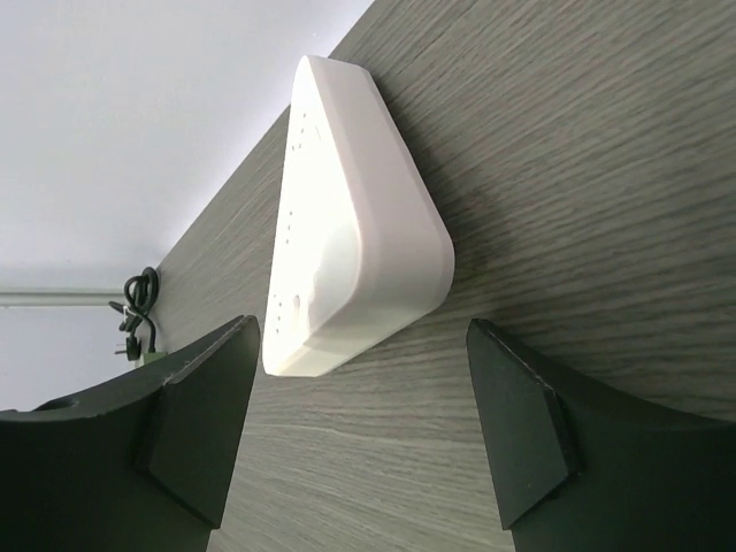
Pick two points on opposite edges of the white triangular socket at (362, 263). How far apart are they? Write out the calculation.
Real span ~ 10.6 cm
Edge pixels: (352, 358), (382, 99)
Apparent span = sqrt((382 - 352)**2 + (358 - 99)**2) = 261 px
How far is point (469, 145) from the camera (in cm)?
15.8
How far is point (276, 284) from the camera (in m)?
0.21
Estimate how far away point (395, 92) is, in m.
0.19
